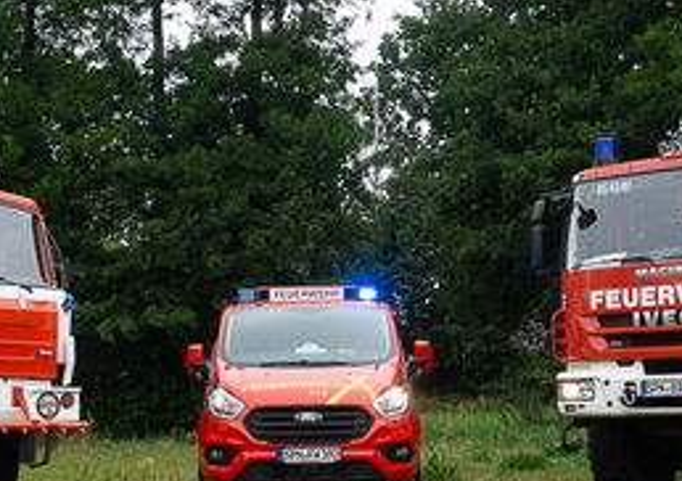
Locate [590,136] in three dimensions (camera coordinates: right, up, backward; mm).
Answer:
(4606, 1926, -25990)

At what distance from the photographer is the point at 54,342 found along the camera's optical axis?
1233cm

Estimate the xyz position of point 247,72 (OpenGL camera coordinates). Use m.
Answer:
(-2.16, 3.84, -31.82)

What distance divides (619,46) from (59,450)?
13488 mm

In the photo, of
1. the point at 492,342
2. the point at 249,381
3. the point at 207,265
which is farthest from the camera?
the point at 492,342

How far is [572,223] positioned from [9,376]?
17.1 feet

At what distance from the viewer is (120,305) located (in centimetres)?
2988

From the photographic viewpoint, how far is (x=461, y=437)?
22755mm

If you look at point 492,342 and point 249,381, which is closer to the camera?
point 249,381

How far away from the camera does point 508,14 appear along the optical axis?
2977 cm

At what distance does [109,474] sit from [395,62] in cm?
4284

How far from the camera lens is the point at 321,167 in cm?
3145

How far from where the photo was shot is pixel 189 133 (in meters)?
31.9

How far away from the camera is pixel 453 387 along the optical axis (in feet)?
177

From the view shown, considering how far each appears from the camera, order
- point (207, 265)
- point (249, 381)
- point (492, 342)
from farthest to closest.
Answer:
1. point (492, 342)
2. point (207, 265)
3. point (249, 381)

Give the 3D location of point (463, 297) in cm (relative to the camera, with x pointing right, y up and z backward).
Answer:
(253, -118, -2884)

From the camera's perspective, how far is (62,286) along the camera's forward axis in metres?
12.8

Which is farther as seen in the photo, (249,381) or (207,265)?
(207,265)

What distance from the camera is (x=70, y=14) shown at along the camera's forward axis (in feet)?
110

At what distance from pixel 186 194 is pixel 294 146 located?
279 cm

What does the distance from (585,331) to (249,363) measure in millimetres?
3166

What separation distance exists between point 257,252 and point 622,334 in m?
18.0

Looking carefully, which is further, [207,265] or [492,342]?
[492,342]
